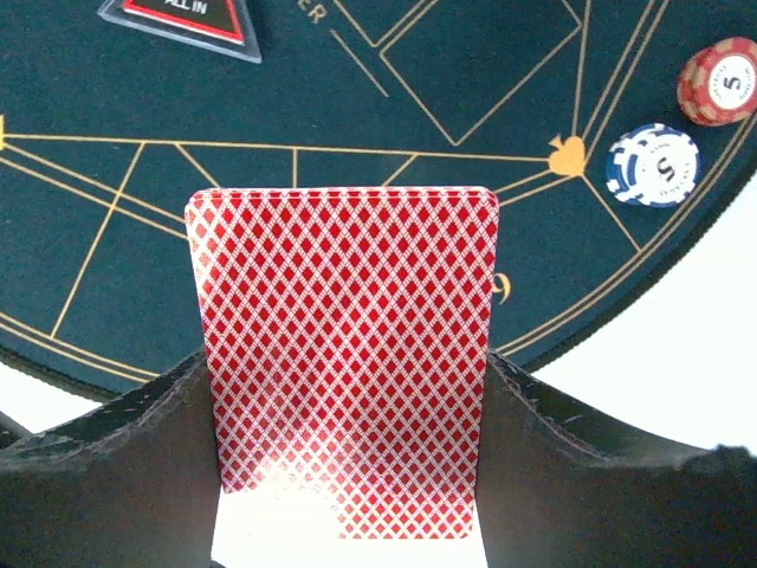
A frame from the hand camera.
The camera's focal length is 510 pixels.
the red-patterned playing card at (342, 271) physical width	6.2 cm
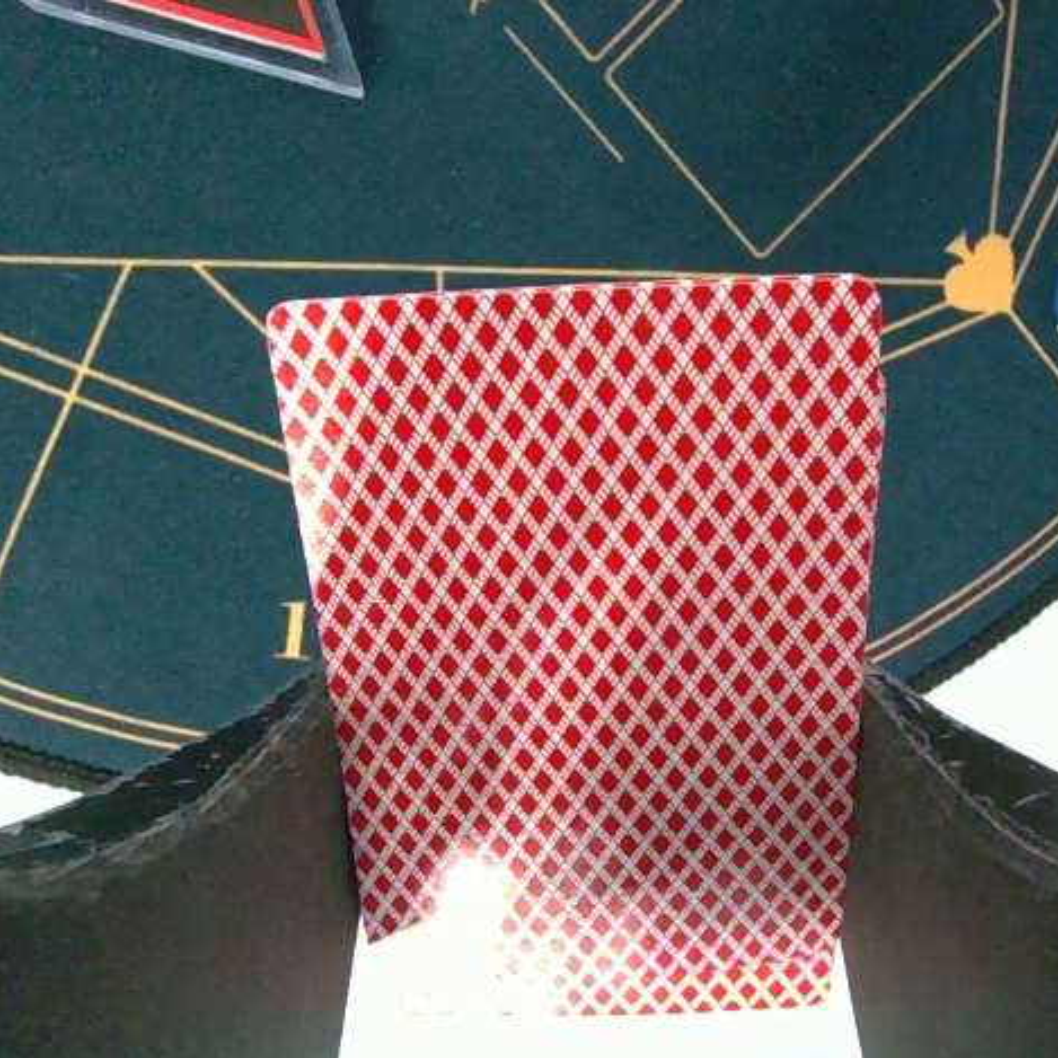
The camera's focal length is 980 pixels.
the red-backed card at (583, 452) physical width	6.2 cm
